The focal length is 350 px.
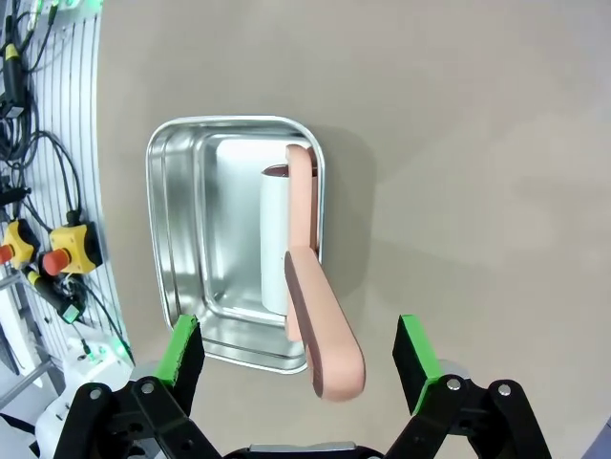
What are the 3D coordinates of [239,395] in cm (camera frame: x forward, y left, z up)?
(34.9, 7.4, -17.5)

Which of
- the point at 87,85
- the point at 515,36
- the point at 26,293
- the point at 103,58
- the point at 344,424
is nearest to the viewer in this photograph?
the point at 515,36

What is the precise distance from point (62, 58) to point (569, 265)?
2.495 feet

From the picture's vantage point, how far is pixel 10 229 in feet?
1.752

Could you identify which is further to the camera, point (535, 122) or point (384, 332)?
point (384, 332)

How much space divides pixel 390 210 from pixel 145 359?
13.08 inches

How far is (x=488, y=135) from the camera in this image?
0.703 feet

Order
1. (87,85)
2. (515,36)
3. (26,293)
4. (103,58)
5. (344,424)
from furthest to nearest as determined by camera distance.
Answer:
1. (26,293)
2. (87,85)
3. (344,424)
4. (103,58)
5. (515,36)

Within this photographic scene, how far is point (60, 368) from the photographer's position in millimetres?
746

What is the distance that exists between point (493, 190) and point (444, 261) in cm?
6.5

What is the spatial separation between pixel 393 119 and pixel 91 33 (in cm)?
51.8

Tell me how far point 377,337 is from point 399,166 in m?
0.143

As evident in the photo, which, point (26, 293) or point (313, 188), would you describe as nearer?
point (313, 188)

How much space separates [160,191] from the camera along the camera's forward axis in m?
0.239

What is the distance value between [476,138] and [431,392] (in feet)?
0.625

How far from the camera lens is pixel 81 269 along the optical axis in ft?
1.606

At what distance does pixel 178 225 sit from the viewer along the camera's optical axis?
0.264 m

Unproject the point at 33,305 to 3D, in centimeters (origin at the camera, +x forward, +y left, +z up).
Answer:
(67.7, 70.0, -17.8)

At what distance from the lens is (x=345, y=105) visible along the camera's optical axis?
234mm

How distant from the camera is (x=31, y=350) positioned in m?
0.707

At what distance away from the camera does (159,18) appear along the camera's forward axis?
24.4cm

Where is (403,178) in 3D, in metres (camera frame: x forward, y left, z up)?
(0.240, -0.070, 0.041)
